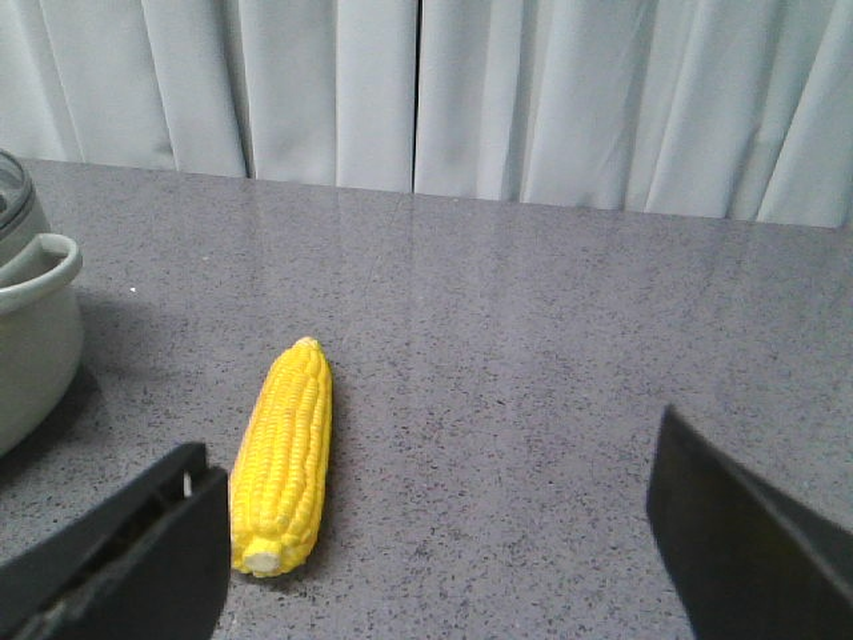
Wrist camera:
Along the line the hand is pointing, how far ahead of the fingertips does the corn lie?

19.6cm.

how far is the corn off the gripper centerline, left or right?

Left 7.7cm.

